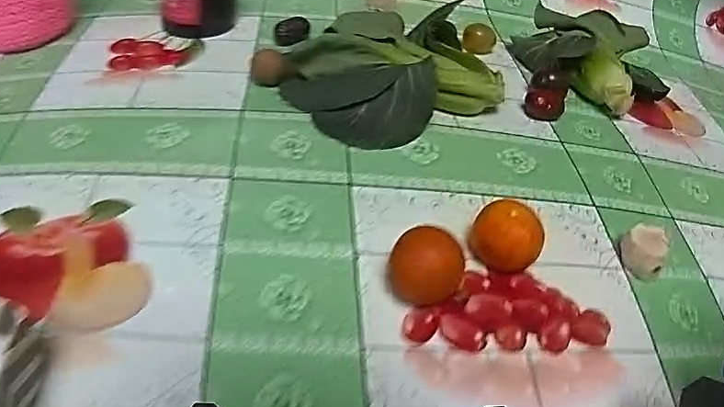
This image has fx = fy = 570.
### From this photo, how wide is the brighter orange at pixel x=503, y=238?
3.3 centimeters.

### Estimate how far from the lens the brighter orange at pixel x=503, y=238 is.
23.5 centimeters.

